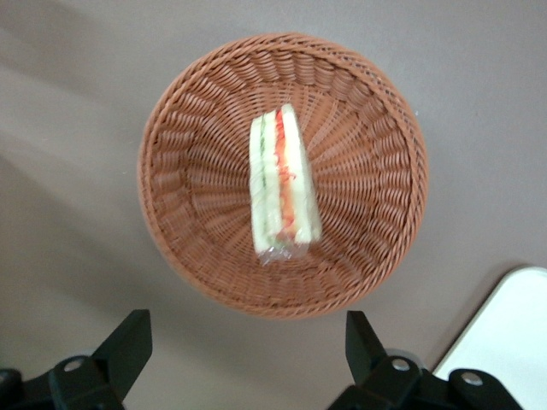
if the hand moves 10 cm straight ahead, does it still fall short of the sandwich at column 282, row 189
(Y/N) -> Y
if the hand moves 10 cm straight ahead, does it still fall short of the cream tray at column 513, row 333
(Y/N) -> Y
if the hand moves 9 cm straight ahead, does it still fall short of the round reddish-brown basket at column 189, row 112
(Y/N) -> Y
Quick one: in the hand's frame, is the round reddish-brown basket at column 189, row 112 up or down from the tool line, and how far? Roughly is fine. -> Move the gripper 0.12 m up.
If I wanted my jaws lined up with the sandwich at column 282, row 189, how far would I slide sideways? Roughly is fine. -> From here, 0.02 m to the right.
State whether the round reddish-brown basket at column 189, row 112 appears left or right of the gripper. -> The answer is left.
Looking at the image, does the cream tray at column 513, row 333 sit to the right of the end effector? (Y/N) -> Y
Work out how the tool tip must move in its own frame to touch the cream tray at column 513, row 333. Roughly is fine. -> Go 0.31 m to the right, 0.14 m down and 0.23 m forward.
